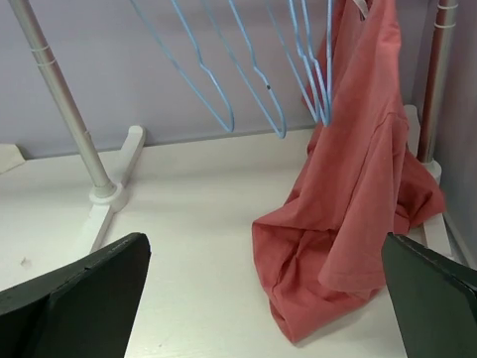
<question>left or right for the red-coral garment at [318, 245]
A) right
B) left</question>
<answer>A</answer>
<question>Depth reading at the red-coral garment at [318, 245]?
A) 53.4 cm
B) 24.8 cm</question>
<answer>A</answer>
